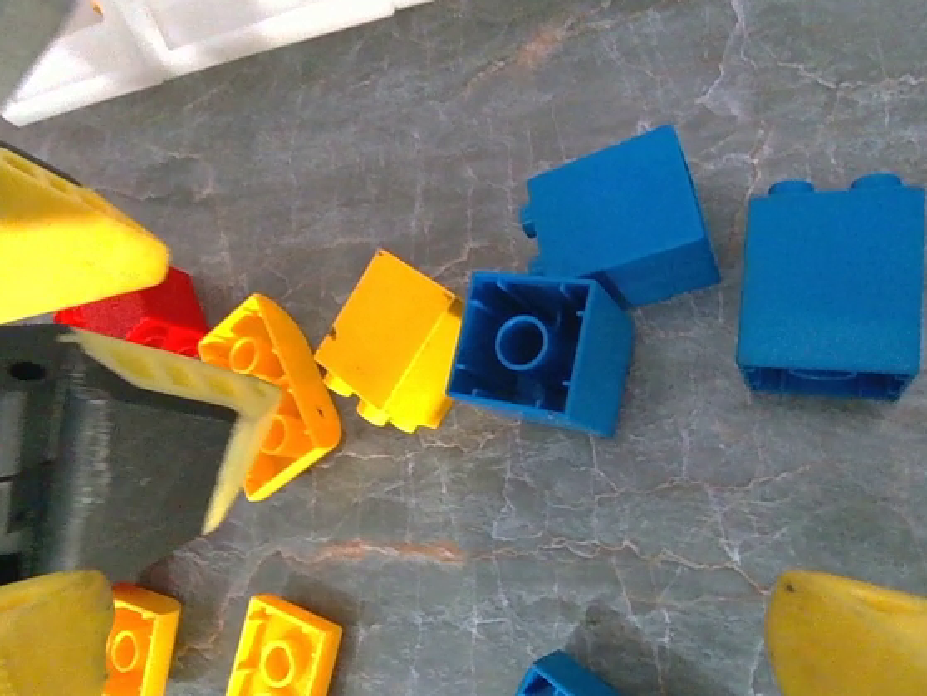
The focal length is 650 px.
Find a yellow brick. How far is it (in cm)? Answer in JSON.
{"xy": [386, 351], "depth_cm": 18.1}
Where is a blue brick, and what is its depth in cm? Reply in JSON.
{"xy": [544, 343], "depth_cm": 14.9}
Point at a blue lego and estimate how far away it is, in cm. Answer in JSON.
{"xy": [833, 279], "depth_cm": 13.0}
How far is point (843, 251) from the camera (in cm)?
13.0
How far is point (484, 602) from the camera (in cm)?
18.4
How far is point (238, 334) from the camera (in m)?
0.230
